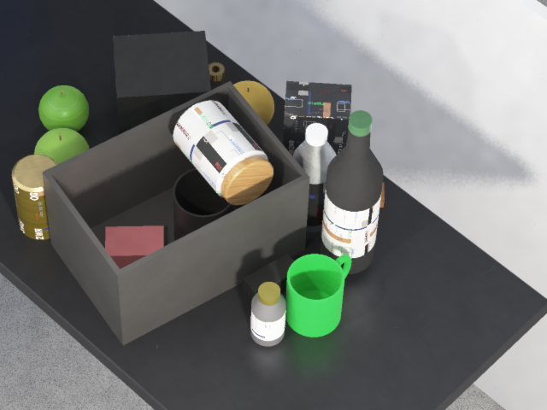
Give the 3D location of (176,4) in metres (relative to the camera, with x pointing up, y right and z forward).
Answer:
(0.384, -0.186, 3.501)

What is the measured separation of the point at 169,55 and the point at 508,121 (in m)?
0.592

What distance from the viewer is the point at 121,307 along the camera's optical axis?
2.422 metres

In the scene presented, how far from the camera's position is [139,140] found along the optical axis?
252.0 centimetres

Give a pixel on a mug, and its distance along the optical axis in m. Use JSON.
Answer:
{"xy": [315, 294], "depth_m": 2.549}

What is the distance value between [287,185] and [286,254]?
0.134m

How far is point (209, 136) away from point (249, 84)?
24.0 centimetres

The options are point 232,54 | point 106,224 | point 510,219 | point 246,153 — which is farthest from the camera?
point 232,54

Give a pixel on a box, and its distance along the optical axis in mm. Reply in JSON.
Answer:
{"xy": [158, 73], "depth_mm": 2668}

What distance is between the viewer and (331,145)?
2591 mm

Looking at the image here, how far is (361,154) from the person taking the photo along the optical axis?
2.389 meters

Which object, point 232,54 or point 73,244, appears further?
point 232,54

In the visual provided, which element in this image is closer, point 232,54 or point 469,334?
point 469,334

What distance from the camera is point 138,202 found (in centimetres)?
263.0

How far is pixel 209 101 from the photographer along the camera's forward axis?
98.69 inches

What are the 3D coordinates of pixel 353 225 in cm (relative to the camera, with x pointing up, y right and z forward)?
(-2.8, 10.9, 248.0)

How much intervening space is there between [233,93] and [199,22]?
3.137 ft

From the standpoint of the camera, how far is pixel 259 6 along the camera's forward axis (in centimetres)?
328.3

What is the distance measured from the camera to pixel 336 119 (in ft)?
8.341
